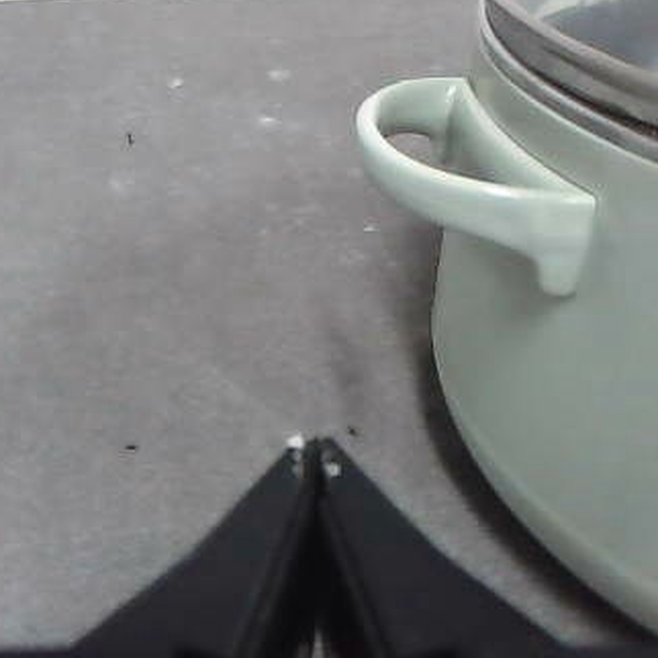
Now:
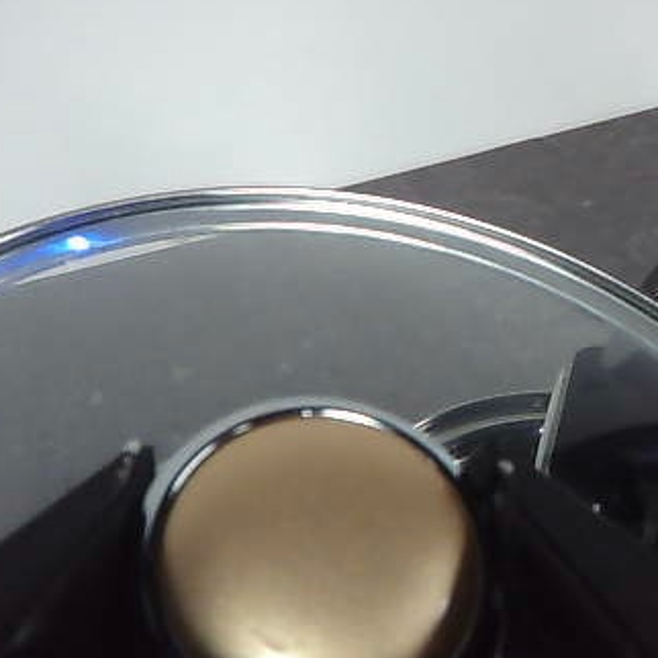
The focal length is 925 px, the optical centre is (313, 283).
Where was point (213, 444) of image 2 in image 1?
moved
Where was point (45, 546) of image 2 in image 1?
on the gripper
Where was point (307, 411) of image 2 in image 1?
moved
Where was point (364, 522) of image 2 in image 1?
out of view
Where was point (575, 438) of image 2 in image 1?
out of view
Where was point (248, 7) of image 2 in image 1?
out of view
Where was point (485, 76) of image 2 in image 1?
out of view
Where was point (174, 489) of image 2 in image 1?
moved
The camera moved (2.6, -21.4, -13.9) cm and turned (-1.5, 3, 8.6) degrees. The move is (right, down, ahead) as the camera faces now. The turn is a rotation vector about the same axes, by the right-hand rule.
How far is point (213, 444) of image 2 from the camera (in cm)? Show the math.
Same point in image 1: it moved, so can't triangulate
Estimated depth: about 11.4 cm
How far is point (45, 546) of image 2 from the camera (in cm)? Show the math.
Same point in image 1: it moves with the camera, so can't triangulate
Estimated depth: about 9.7 cm
